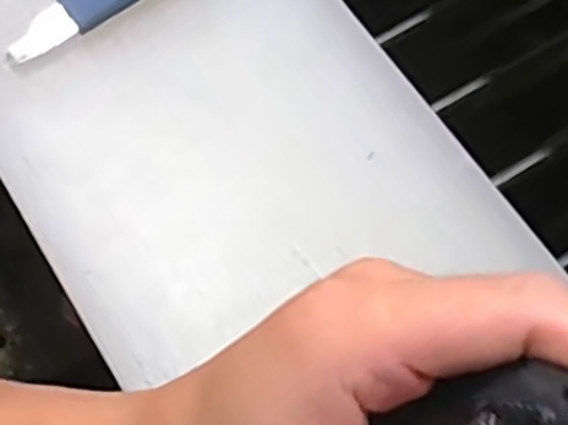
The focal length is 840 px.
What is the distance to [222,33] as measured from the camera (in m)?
0.530

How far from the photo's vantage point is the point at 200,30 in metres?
0.528

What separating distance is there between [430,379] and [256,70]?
35.4 cm

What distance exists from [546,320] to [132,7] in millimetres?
399

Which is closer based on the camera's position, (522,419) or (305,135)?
(522,419)

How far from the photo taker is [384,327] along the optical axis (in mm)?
195

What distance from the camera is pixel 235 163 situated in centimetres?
50.0

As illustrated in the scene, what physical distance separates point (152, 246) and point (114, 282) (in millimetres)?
30

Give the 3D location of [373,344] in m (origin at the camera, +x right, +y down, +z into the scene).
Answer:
(0.020, 0.030, 0.195)

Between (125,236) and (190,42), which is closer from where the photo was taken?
(125,236)

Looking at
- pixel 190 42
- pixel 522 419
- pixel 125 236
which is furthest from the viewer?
pixel 190 42

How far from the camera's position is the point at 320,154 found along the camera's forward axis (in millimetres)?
512

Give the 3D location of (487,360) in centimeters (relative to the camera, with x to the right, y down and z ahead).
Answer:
(4.4, 3.3, 19.3)

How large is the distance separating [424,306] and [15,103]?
1.199 feet

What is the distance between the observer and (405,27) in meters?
0.616

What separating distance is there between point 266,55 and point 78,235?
16.7 cm

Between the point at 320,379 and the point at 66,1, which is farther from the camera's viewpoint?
the point at 66,1

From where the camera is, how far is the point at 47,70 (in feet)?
1.650

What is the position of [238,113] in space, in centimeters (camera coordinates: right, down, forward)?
(-2.8, -6.1, 51.3)

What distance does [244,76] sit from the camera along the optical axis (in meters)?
0.523

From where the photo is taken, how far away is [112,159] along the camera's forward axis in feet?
1.612

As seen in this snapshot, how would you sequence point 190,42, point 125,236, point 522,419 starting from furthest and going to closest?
point 190,42 → point 125,236 → point 522,419

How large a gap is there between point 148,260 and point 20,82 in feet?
0.453
